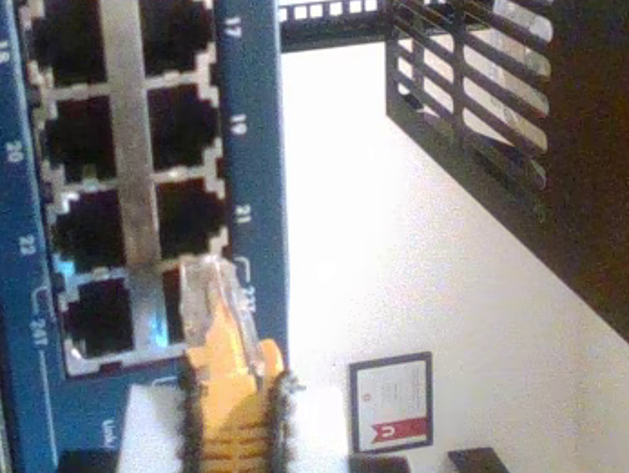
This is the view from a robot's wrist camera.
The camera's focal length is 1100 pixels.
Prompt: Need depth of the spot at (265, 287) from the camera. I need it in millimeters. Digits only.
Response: 169

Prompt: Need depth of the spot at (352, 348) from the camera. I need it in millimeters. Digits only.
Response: 2792

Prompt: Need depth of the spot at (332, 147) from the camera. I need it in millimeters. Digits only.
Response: 2563

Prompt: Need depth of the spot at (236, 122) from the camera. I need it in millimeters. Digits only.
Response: 157

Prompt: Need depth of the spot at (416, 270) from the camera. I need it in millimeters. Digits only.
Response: 2754

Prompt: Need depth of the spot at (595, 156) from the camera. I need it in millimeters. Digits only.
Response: 387

